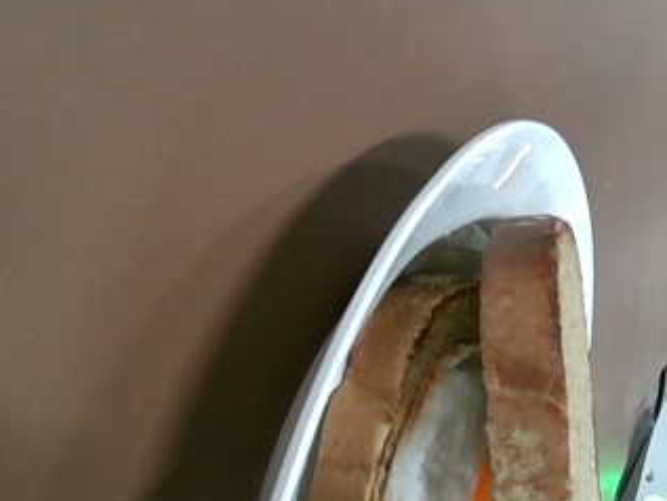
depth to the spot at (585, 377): 22 cm.
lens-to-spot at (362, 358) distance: 20 cm.
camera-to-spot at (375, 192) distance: 21 cm.
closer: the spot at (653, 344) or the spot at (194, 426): The spot at (194, 426).
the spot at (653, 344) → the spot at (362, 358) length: 57 cm.
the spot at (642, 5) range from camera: 44 cm.
